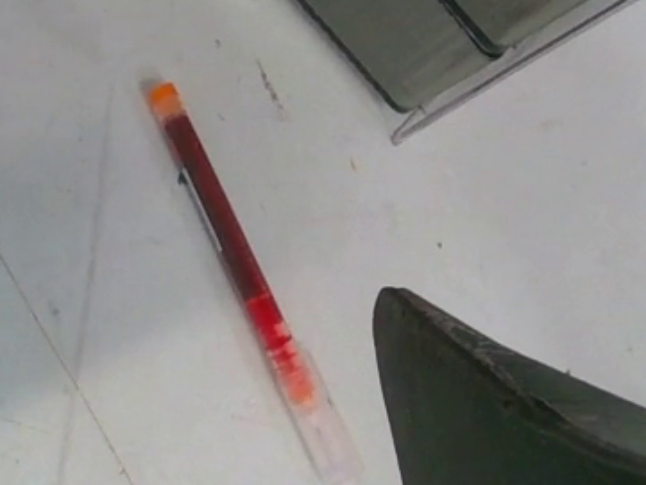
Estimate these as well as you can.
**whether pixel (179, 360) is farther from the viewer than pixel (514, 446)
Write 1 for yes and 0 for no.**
1

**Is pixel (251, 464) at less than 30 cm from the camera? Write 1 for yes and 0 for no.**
1

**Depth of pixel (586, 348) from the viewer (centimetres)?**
31.6

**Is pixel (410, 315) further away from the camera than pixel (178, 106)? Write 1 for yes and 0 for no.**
0

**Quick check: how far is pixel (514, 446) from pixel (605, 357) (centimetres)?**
24.0

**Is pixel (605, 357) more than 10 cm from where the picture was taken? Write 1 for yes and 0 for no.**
1

